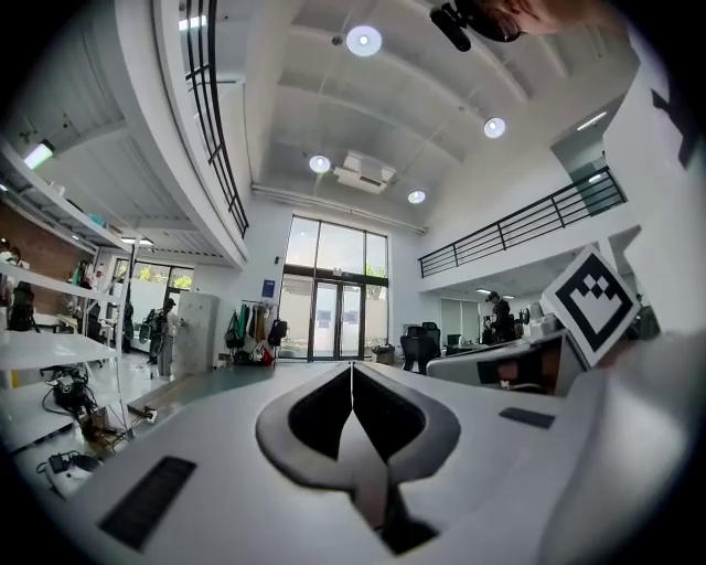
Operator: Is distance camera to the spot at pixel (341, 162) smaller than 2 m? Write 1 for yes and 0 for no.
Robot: 0
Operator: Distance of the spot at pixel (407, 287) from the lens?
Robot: 5.77 m.
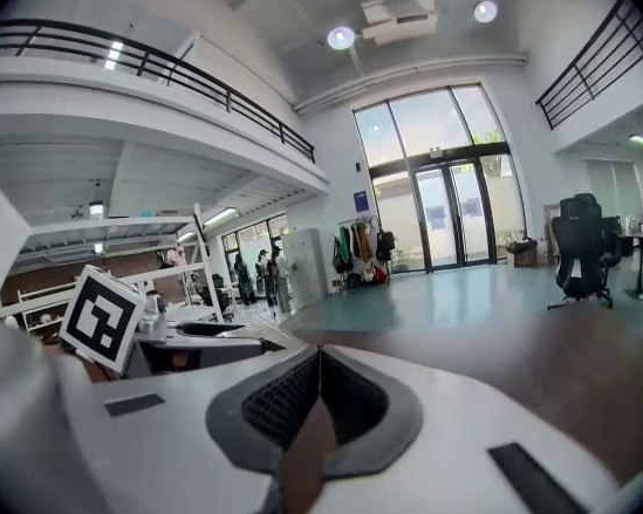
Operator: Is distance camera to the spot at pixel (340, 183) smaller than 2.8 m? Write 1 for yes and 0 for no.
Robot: 0
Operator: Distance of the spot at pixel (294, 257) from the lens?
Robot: 4.37 m.
